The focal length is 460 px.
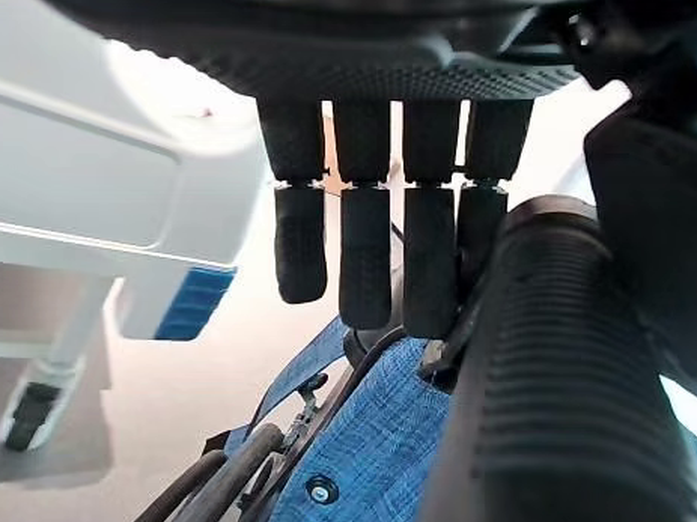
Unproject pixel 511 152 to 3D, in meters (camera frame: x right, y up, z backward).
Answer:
(0.038, 0.025, -0.102)

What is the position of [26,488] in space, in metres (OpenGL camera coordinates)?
(-0.384, -0.274, -0.609)

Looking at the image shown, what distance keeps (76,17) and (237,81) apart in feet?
0.069

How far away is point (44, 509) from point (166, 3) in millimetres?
721

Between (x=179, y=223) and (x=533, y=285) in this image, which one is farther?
(x=179, y=223)

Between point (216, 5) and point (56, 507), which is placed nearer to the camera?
point (216, 5)

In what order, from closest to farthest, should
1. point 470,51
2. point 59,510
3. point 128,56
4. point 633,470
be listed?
point 633,470
point 470,51
point 128,56
point 59,510

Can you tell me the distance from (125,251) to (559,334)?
1.393 feet

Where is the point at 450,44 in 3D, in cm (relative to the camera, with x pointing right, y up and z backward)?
(1.3, 2.8, -5.7)

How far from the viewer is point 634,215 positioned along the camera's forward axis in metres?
0.060

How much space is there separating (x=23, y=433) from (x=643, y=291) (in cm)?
77.0

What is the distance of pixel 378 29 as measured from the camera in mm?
56

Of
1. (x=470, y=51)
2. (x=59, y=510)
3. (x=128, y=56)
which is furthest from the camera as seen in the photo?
(x=59, y=510)

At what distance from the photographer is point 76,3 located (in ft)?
0.188

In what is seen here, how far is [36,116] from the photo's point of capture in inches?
13.83

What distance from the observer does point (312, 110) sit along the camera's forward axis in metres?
0.109

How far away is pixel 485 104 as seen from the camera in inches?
3.80

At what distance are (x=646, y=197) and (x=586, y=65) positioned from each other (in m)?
0.020

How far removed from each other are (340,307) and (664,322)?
0.261 ft

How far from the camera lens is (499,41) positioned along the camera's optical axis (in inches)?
2.27

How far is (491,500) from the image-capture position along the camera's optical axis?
3.8 cm

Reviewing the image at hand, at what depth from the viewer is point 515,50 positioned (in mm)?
63

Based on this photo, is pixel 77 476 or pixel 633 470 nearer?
pixel 633 470
